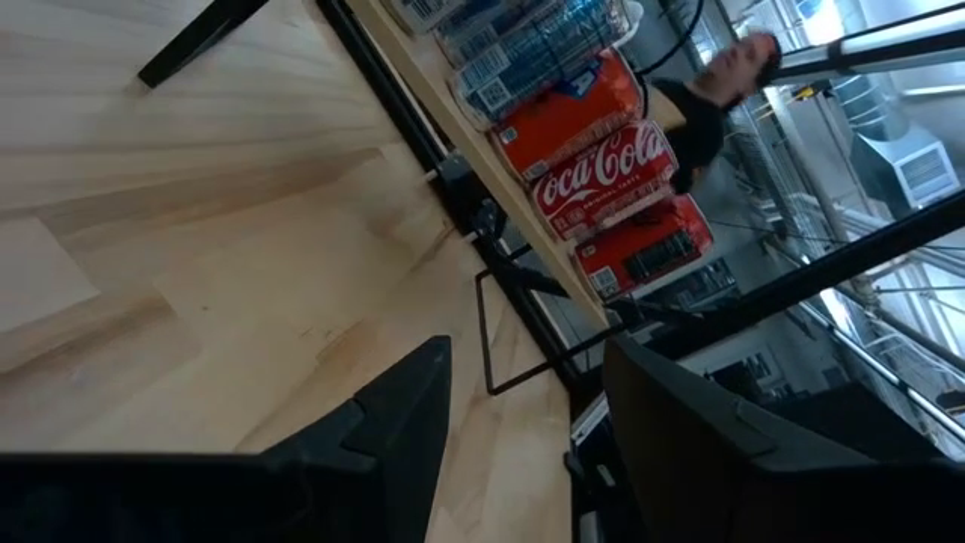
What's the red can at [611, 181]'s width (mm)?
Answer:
roughly 69 millimeters
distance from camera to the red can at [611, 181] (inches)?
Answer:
roughly 16.2 inches
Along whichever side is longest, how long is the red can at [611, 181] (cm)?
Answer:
roughly 11.9 centimeters
